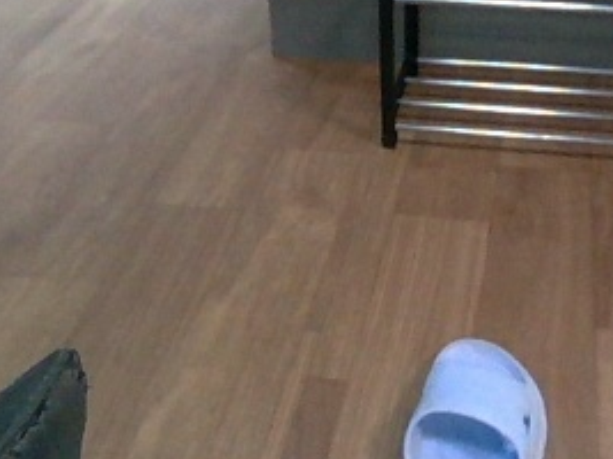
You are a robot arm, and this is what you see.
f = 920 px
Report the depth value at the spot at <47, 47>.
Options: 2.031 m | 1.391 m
1.391 m
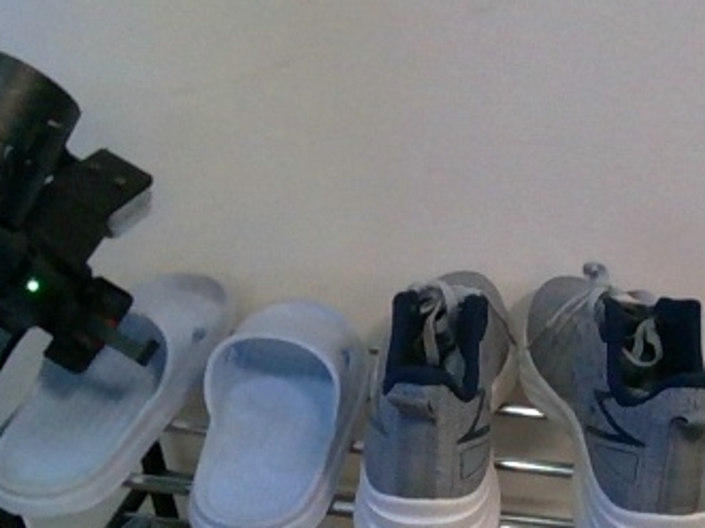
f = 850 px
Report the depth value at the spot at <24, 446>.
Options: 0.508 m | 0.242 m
0.508 m
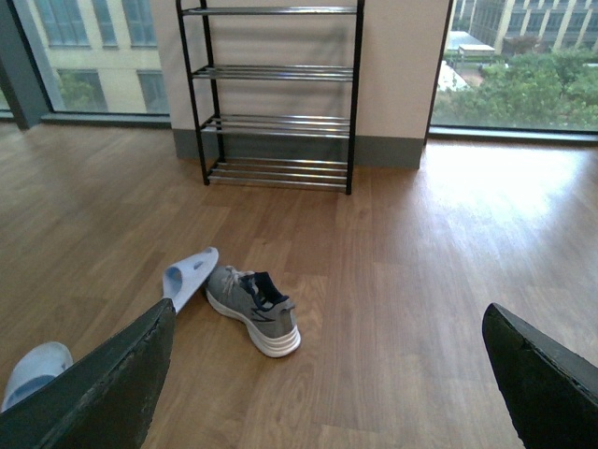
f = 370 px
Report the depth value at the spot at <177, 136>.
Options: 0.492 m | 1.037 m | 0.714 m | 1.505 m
1.505 m
